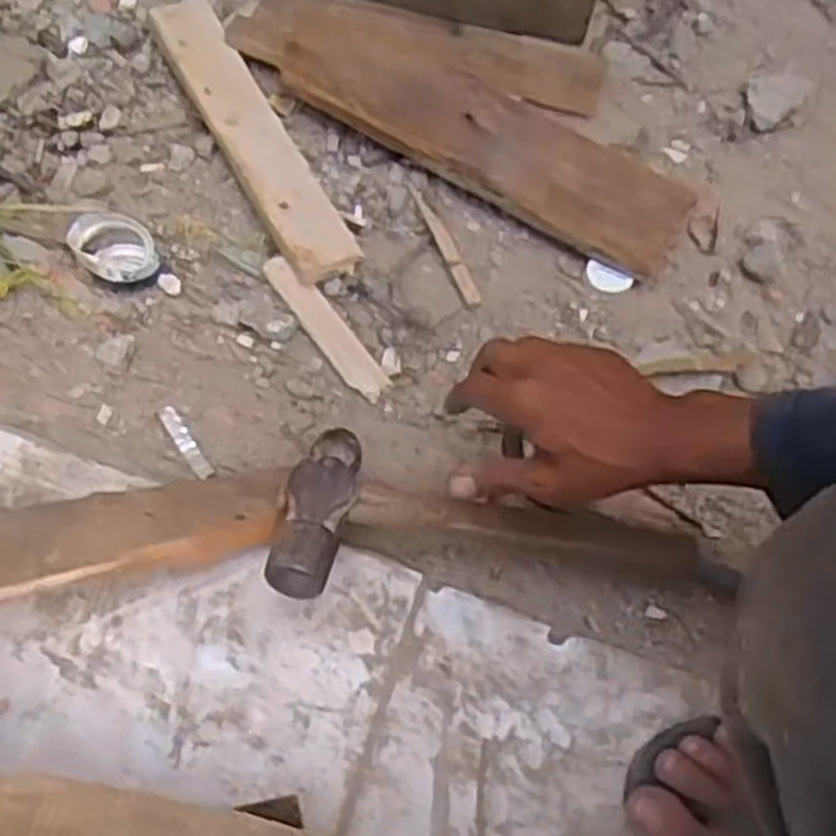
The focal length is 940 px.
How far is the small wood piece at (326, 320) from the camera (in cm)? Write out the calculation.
Edge pixels: (269, 258), (380, 396)
True size ≈ 14.2 cm
Size in the image = √((380 - 269)² + (396 - 258)²) = 177 px
Depth = focal length · true size / size in the image = 940 · 14.2 / 177 = 75.4 cm
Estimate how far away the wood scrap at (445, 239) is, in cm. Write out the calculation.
Edge pixels: (415, 187), (474, 306)
True size ≈ 11.3 cm
Size in the image = √((474 - 415)² + (306 - 187)²) = 133 px
Depth = focal length · true size / size in the image = 940 · 11.3 / 133 = 79.9 cm
